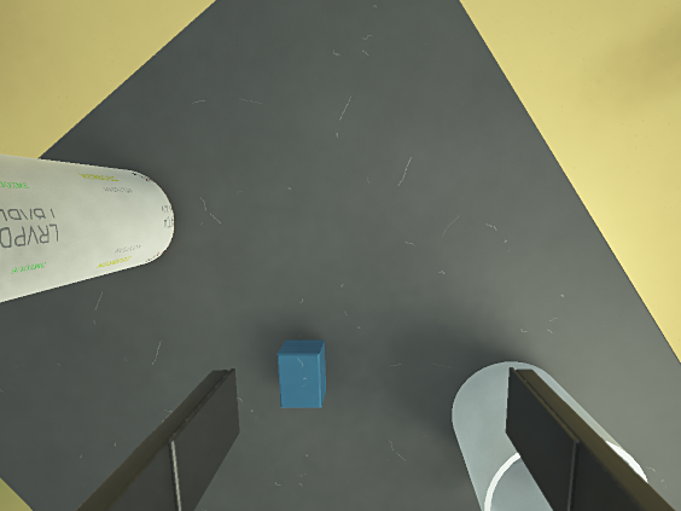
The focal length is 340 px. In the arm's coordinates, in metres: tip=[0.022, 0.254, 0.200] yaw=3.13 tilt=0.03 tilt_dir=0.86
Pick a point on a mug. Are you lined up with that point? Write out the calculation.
Mug: at (494, 454)
Where the gripper would land: (374, 294)
Gap right in the picture ~ 0.067 m
Gap up in the picture ~ -0.070 m
Picture right, in the arm's axes = (cos(yaw), sin(yaw)) = (cos(3.13), sin(3.13)) = (-1.000, 0.012)
Picture up, in the arm's axes = (-sin(yaw), cos(yaw)) = (-0.012, -1.000)
Move = gap right * picture right + gap up * picture up = 0.067 * (-1.000, 0.012) + (-0.070) * (-0.012, -1.000) = (-0.066, 0.071) m
New position = tip + move = (0.022, 0.254) + (-0.066, 0.071) = (-0.044, 0.325) m
Distance to move = sqrt((-0.066)**2 + 0.071**2) = 0.097 m
Lined up (within 0.02 m)? 0.097 >= 0.02, so no
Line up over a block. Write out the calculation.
Block: at (302, 373)
Where the gripper would land: (374, 294)
Gap right in the picture ~ -0.048 m
Gap up in the picture ~ -0.049 m
Picture right, in the arm's axes = (cos(yaw), sin(yaw)) = (cos(3.13), sin(3.13)) = (-1.000, 0.012)
Picture up, in the arm's axes = (-sin(yaw), cos(yaw)) = (-0.012, -1.000)
Move = gap right * picture right + gap up * picture up = -0.048 * (-1.000, 0.012) + (-0.049) * (-0.012, -1.000) = (0.049, 0.048) m
New position = tip + move = (0.022, 0.254) + (0.049, 0.048) = (0.071, 0.302) m
Distance to move = sqrt(0.049**2 + 0.048**2) = 0.069 m
Lined up before moving (within 0.02 m)? 0.069 >= 0.02, so no
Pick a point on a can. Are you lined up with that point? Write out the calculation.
Can: at (63, 224)
Where the gripper would land: (374, 294)
Gap right in the picture ~ -0.139 m
Gap up in the picture ~ 0.057 m
Picture right, in the arm's axes = (cos(yaw), sin(yaw)) = (cos(3.13), sin(3.13)) = (-1.000, 0.012)
Picture up, in the arm's axes = (-sin(yaw), cos(yaw)) = (-0.012, -1.000)
Move = gap right * picture right + gap up * picture up = -0.139 * (-1.000, 0.012) + 0.057 * (-0.012, -1.000) = (0.138, -0.059) m
New position = tip + move = (0.022, 0.254) + (0.138, -0.059) = (0.160, 0.195) m
Distance to move = sqrt(0.138**2 + (-0.059)**2) = 0.150 m
Lined up (within 0.02 m)? 0.150 >= 0.02, so no
